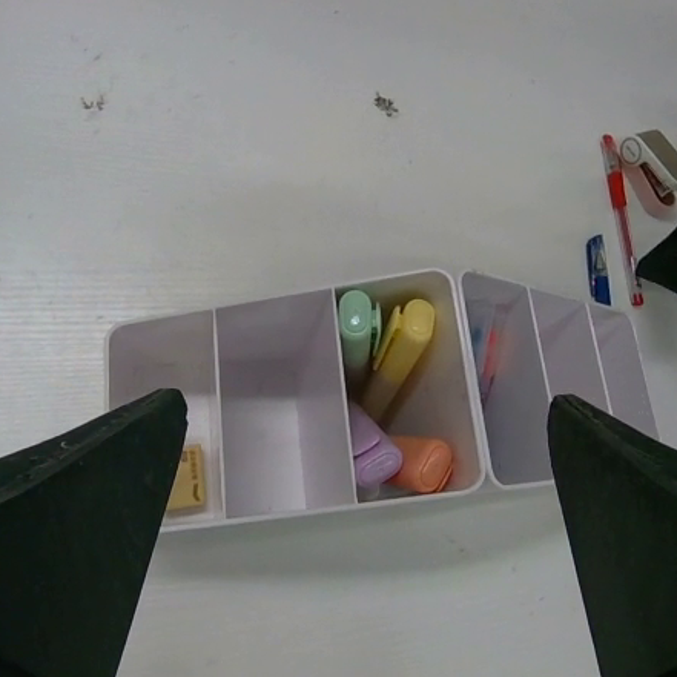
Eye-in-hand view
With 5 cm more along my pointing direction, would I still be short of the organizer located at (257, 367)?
yep
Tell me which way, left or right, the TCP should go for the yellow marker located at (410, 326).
right
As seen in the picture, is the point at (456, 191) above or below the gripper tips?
above
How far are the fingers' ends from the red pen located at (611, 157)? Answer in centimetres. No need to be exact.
42 cm
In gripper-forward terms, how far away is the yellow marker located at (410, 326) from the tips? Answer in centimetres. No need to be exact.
9 cm
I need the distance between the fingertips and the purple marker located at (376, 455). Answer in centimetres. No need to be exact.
10 cm
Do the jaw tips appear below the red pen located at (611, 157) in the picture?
yep
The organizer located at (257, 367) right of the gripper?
nope
